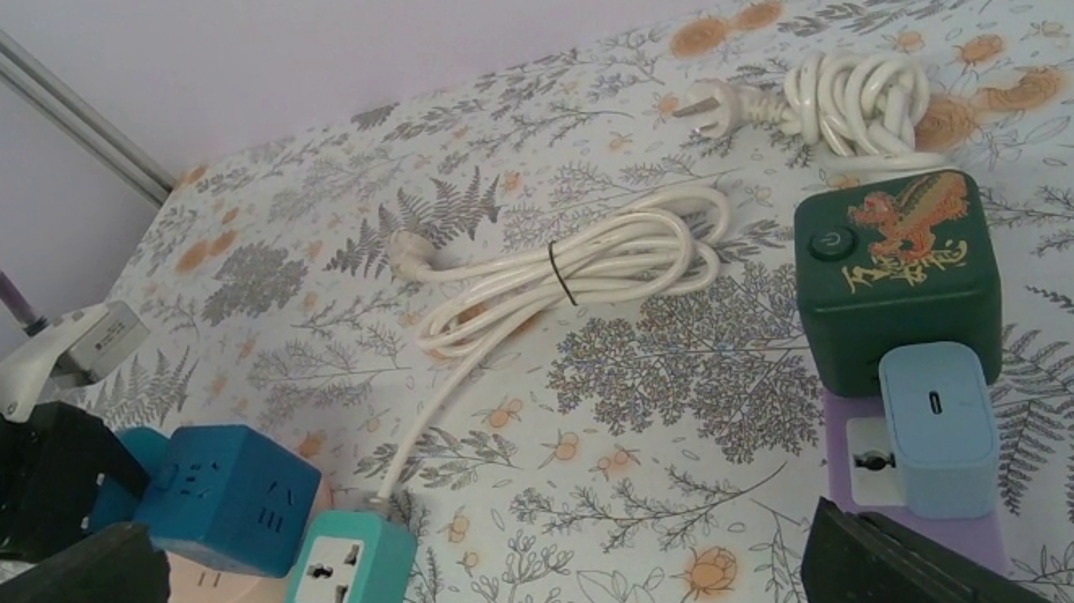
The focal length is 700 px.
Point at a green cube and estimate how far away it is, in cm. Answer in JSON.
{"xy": [891, 236], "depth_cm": 22.7}
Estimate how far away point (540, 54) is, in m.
0.569
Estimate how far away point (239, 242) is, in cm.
64.5
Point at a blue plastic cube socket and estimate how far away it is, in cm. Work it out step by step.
Position in the image: (939, 415)
Opposite edges: (925, 345), (960, 517)
Size in pixels = sqrt((960 - 925)^2 + (517 - 345)^2) = 176 px
Actual size: about 5.6 cm
Distance = focal length * actual size / size in pixels = 700 * 5.6 / 176 = 22.3 cm
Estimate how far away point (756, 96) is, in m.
0.394
